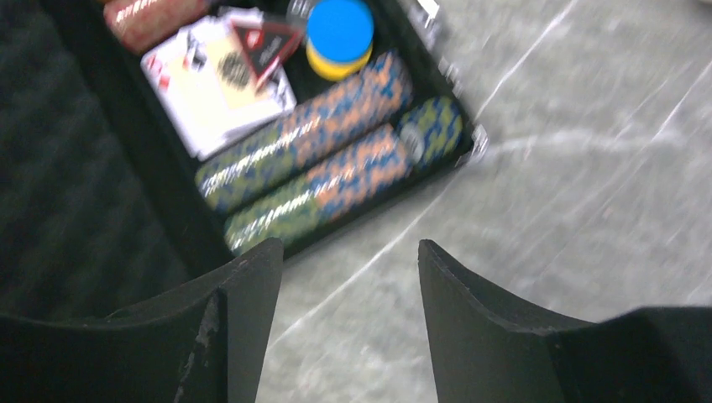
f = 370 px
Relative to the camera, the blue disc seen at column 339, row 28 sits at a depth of 27.4 cm.
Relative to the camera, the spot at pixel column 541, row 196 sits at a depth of 28.6 cm.
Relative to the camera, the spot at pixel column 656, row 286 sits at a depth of 27.8 cm.
